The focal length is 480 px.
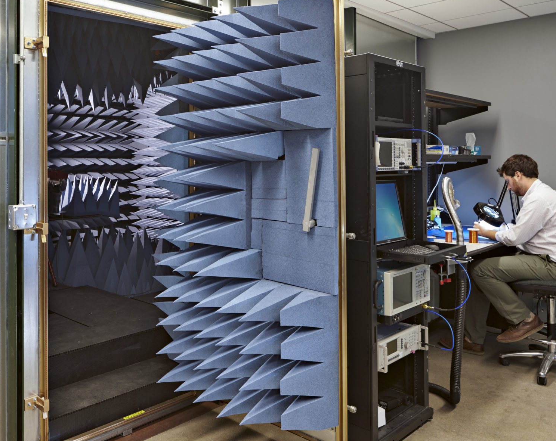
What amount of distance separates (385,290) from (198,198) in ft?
3.98

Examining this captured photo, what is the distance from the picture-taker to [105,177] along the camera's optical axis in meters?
2.89

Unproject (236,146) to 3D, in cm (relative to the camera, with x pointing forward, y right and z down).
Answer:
(242, -21, -37)

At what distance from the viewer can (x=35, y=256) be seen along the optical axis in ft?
7.84

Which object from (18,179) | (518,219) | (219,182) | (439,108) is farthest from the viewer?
(439,108)

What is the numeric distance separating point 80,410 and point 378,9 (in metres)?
3.86

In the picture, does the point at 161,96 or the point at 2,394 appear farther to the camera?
the point at 161,96

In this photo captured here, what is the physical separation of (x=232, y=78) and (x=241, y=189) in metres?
0.61

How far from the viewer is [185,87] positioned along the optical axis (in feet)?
8.94

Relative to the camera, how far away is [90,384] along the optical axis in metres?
2.86

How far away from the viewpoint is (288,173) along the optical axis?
98.2 inches

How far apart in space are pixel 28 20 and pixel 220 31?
3.02 feet

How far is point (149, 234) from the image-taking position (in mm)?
3123

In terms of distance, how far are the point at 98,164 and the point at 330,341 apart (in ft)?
5.51

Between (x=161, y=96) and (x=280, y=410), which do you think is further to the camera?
(x=161, y=96)

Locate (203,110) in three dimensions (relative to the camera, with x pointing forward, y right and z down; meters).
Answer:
(2.81, -0.43, -0.64)

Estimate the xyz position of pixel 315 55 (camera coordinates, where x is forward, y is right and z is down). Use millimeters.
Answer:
(2247, 177, -767)

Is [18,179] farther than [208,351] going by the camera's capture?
No

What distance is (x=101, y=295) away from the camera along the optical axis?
9.77 feet

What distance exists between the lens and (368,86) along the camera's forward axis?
236cm

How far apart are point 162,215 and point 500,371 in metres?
2.74

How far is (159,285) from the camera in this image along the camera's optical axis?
319cm

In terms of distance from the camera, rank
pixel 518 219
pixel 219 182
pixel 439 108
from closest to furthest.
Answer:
1. pixel 219 182
2. pixel 518 219
3. pixel 439 108
